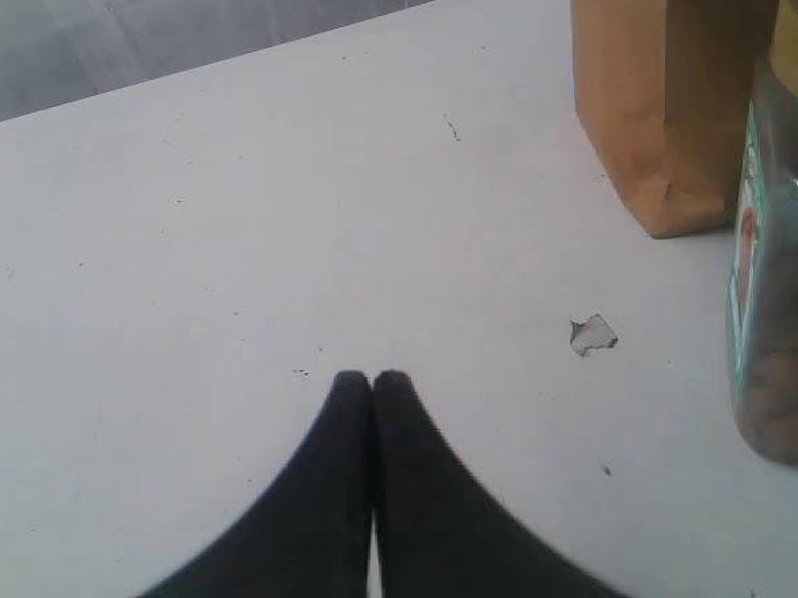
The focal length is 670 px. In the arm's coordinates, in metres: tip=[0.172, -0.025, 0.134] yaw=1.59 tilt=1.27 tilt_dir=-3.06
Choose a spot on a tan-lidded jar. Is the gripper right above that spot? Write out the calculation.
Tan-lidded jar: at (764, 285)
Going straight down, the gripper lands: below the image
Gap right in the image: about 0.107 m
Gap up in the image: about 0.074 m
Image right, in the arm's axes = (cos(yaw), sin(yaw)) = (cos(1.59), sin(1.59)) = (-0.019, 1.000)
Image up, in the arm's axes = (-sin(yaw), cos(yaw)) = (-1.000, -0.019)
Move = gap right * image right + gap up * image up = 0.107 * (-0.019, 1.000) + 0.074 * (-1.000, -0.019) = (-0.076, 0.106) m
Target = tip + move = (0.172, -0.025) + (-0.076, 0.106) = (0.096, 0.081) m
Length of the move = sqrt((-0.076)^2 + 0.106^2) = 0.130 m
Lined up (within 0.02 m)? 0.130 >= 0.02, so no
